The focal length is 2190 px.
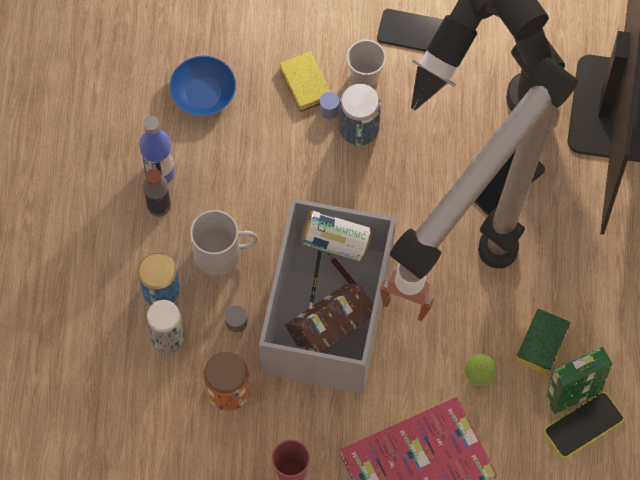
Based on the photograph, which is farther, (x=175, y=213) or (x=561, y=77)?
(x=175, y=213)

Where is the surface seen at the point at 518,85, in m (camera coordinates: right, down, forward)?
(0.396, -0.308, 4.372)

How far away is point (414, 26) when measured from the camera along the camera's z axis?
447.3cm

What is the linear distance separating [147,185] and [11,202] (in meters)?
0.306

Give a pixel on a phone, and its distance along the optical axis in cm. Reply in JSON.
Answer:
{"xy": [407, 29], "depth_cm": 447.0}

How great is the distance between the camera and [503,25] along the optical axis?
4.483 m

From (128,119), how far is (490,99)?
73.0 cm

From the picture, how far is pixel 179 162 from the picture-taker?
172.04 inches

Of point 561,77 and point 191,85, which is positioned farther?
point 191,85

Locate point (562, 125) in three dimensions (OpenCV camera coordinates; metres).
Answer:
(0.487, -0.230, 4.398)

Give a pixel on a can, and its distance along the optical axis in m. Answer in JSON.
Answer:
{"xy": [336, 236], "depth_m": 4.106}

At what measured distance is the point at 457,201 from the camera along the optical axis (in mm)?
3692

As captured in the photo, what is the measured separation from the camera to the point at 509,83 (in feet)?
14.429

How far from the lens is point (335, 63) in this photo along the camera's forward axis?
4.451m

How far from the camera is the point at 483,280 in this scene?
14.025ft

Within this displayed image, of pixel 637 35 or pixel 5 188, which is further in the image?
pixel 5 188

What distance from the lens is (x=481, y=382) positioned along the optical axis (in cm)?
415.5

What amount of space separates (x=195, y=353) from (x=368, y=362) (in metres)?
0.341

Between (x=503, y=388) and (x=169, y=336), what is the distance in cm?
64.6
